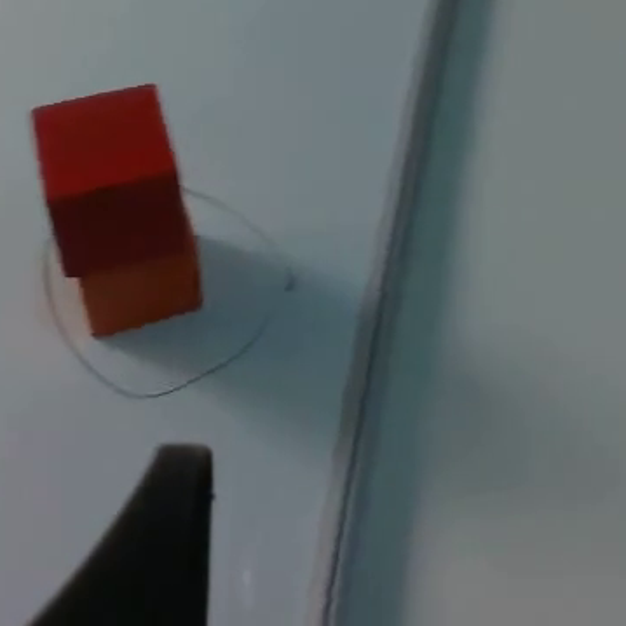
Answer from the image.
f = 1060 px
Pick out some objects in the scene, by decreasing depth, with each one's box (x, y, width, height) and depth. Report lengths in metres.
1. orange cube: [78, 225, 124, 112], 0.444 m
2. red cube: [33, 85, 157, 192], 0.398 m

